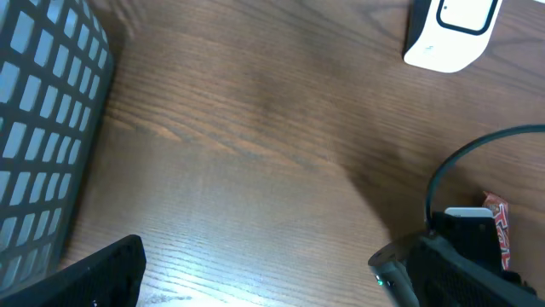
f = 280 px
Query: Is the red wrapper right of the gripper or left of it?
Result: right
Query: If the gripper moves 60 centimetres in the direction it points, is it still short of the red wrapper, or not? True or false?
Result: false
